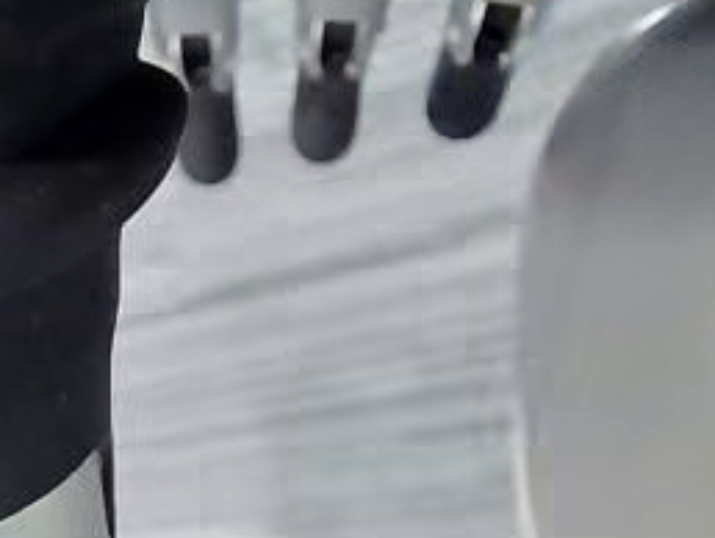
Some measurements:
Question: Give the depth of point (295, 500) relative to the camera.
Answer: Roughly 67.0 cm

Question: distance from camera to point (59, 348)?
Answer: Roughly 6.0 cm

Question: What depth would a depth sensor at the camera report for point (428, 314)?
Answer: Roughly 63.7 cm

